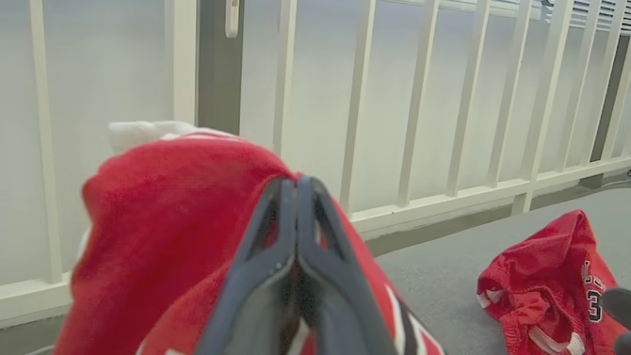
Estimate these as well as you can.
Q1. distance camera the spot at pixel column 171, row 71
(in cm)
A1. 69.2 cm

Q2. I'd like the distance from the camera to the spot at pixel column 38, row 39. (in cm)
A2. 56.6 cm

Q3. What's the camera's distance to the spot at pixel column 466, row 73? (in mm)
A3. 1202 mm

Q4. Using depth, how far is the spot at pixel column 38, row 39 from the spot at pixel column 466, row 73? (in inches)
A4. 38.7 in

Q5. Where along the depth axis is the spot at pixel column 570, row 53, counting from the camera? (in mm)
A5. 1574 mm

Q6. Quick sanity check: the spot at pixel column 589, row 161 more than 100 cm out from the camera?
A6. yes

